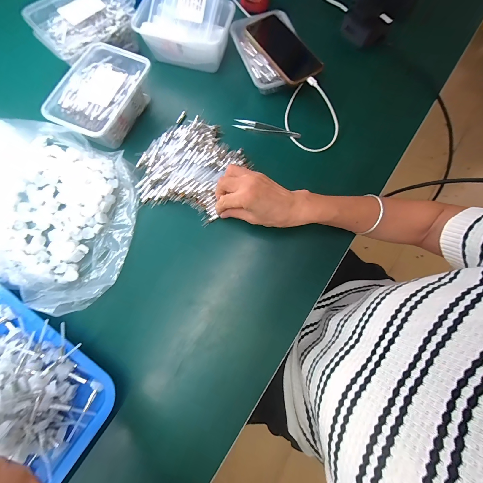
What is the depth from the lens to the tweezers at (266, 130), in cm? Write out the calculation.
Edges: (232, 124), (300, 135)
Real span across the line of sight ≈ 12.8 cm
Span in the image = √((300 - 232)² + (135 - 124)²) = 69 px
Focal length ≈ 230 px
Depth = focal length × real span / span in the image = 230 × 12.8 / 69 = 42.7 cm
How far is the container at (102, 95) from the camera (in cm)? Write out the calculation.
Edges: (129, 51), (76, 131)
Real span across the line of sight ≈ 16.9 cm
Span in the image = √((129 - 76)² + (131 - 51)²) = 96 px
Depth = focal length × real span / span in the image = 230 × 16.9 / 96 = 40.5 cm
